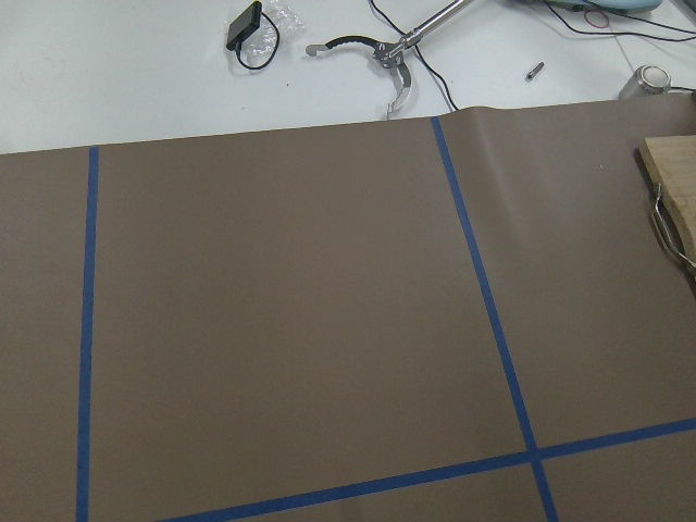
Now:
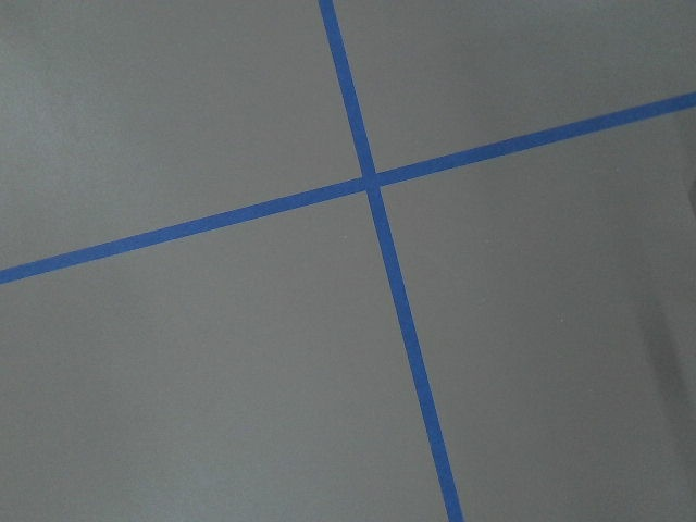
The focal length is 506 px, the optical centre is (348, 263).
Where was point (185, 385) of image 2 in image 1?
out of view
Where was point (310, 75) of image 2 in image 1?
[58, 437]
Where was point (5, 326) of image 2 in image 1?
out of view
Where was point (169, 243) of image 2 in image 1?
out of view
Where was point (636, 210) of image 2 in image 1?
out of view
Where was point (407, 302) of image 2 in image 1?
out of view
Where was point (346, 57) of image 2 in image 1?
[91, 425]
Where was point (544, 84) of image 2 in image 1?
[243, 465]
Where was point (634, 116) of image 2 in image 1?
[310, 501]
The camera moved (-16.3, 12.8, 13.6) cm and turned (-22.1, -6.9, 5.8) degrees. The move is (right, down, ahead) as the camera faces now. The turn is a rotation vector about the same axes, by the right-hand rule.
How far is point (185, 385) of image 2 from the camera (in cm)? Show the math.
Match in image 1: out of view, so can't triangulate
Estimated depth ≈ 36.3 cm
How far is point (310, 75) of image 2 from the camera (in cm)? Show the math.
Match in image 1: (58, 437)
Lens distortion: small
Corrected for the turn = (58, 437) rotated by (22.1, 6.9, -5.8) degrees = (156, 254)
Disparity in y = 254 − 75 = 179 px
Pixels from centre = 254 − 263 = -9 px
Depth = (focal length × move down − pixels from centre × move ahead) / disparity = (506 × 12.8 − (-9) × 13.6) / 179 = (6476.8 − (-122.4)) / 179 = 6599.2 / 179 = 36.9 cm
